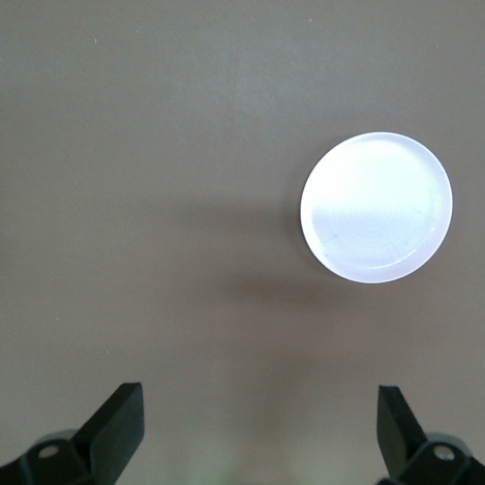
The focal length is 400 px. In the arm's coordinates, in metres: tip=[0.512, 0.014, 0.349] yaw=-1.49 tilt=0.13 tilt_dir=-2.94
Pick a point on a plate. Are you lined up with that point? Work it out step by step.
Plate: at (376, 196)
Where the gripper would land: (275, 229)
Gap right in the image ≈ 0.128 m
Gap up in the image ≈ 0.040 m
Image right, in the arm's axes = (cos(yaw), sin(yaw)) = (cos(-1.49), sin(-1.49)) = (0.081, -0.997)
Image up, in the arm's axes = (-sin(yaw), cos(yaw)) = (0.997, 0.081)
Move = gap right × image right + gap up × image up = 0.128 × (0.081, -0.997) + 0.040 × (0.997, 0.081) = (0.050, -0.124) m
Target = tip + move = (0.512, 0.014) + (0.050, -0.124) = (0.562, -0.110) m
Distance to move = √(0.050² + (-0.124)²) = 0.134 m
Lined up (within 0.02 m)? 0.134 ≥ 0.02, so no
